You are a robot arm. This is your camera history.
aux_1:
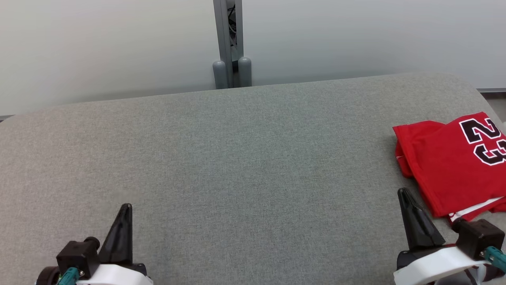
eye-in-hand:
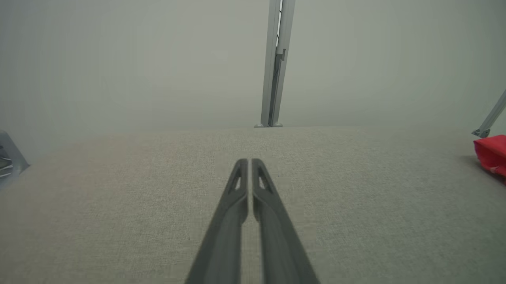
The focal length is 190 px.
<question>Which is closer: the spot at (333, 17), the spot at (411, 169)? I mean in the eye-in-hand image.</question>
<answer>the spot at (411, 169)</answer>
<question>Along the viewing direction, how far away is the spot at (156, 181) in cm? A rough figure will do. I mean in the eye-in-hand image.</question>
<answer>28 cm</answer>
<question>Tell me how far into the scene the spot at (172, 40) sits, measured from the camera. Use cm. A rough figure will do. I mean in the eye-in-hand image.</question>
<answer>57 cm</answer>
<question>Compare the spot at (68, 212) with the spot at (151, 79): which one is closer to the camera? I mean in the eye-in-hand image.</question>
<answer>the spot at (68, 212)</answer>
